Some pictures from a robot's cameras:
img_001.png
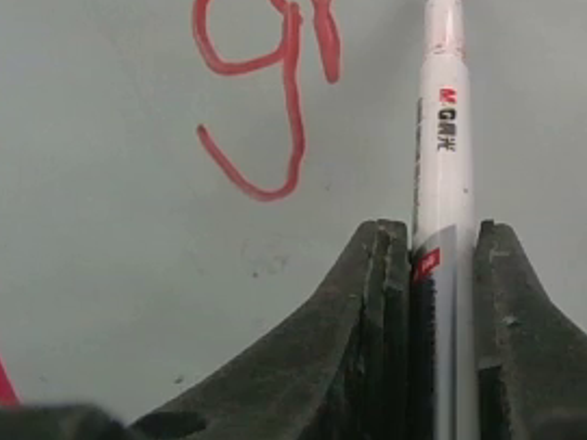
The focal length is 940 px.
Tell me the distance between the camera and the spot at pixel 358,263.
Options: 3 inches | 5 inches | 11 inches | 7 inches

5 inches

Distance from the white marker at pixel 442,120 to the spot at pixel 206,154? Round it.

3 inches.

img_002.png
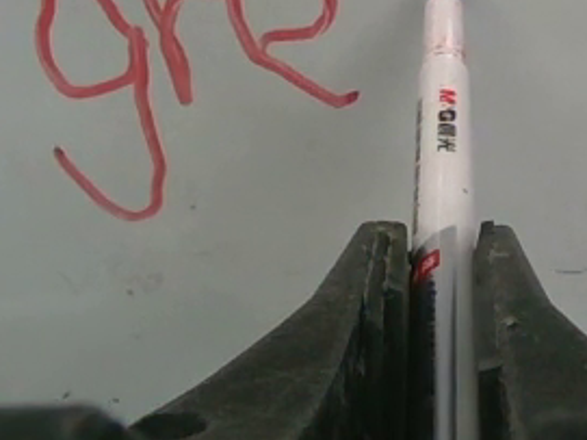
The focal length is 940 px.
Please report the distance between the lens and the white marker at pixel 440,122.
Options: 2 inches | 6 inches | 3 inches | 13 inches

6 inches

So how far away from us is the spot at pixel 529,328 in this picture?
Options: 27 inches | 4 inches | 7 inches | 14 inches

4 inches

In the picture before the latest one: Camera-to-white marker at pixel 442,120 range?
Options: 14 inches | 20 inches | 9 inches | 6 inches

6 inches

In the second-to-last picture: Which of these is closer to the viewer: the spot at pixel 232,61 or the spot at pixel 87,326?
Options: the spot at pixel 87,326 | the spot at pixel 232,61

the spot at pixel 232,61

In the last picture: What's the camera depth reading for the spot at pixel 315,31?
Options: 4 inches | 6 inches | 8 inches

8 inches

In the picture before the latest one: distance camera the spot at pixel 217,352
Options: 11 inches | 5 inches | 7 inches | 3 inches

11 inches

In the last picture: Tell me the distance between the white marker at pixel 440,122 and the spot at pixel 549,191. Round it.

3 inches.

